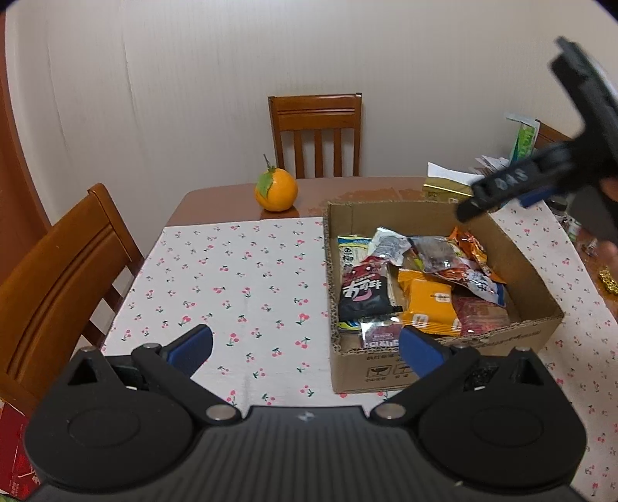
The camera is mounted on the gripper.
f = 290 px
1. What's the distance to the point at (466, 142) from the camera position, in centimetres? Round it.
~120 centimetres
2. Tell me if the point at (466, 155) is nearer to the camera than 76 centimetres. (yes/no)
No
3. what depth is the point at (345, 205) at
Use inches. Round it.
~16 inches
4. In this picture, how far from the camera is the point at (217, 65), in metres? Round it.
~0.97 metres
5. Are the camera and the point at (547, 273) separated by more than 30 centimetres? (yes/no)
Yes
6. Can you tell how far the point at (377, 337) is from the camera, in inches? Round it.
~11 inches
